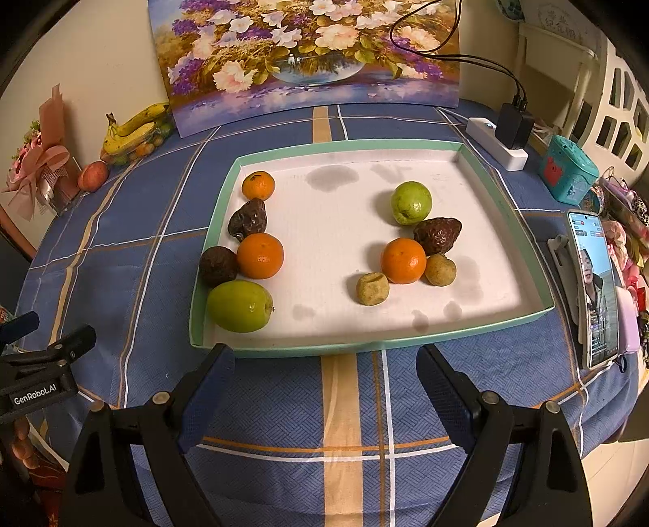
Which one is physically more compact, the green fruit near 239,306 or the small yellow-green fruit near 372,288?
Answer: The small yellow-green fruit.
Which way must the small yellow-green fruit near 372,288 move to reach the green fruit near 239,306, left or right?
Answer: Left.
